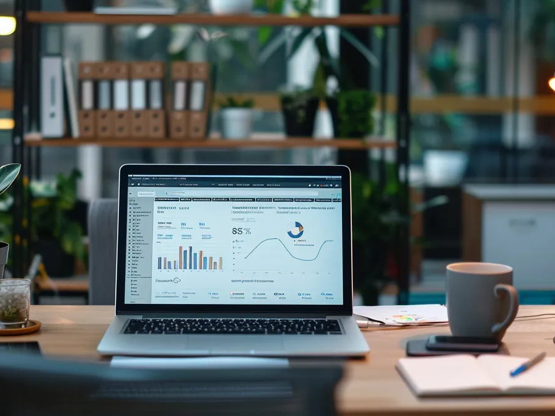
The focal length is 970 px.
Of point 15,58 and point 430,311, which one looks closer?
point 430,311

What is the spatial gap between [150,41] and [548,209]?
6.94 ft

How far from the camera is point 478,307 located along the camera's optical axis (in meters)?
1.50

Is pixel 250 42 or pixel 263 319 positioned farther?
pixel 250 42

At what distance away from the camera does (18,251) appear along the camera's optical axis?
12.1 ft

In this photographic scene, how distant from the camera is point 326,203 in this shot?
1634mm

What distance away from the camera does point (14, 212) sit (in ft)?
12.0

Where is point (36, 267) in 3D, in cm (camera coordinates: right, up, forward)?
(-97, -24, 384)

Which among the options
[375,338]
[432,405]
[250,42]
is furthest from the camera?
[250,42]

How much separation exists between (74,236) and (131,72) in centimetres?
73

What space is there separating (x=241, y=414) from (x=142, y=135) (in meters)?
2.95

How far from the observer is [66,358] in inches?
33.6

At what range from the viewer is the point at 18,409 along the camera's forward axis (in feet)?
2.87

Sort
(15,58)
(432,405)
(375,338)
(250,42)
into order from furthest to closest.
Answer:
(250,42) > (15,58) > (375,338) > (432,405)

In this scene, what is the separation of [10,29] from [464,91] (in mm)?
2290

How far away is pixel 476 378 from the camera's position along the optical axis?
1301mm

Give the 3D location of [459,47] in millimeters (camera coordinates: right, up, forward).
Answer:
(914, 809, 4918)

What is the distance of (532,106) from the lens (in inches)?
194

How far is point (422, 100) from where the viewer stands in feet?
16.2

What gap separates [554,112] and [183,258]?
146 inches

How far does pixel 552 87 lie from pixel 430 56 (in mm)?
3197

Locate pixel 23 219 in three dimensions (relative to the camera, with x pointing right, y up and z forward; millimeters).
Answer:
(-1023, -46, 3874)

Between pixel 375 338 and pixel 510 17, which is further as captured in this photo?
pixel 510 17
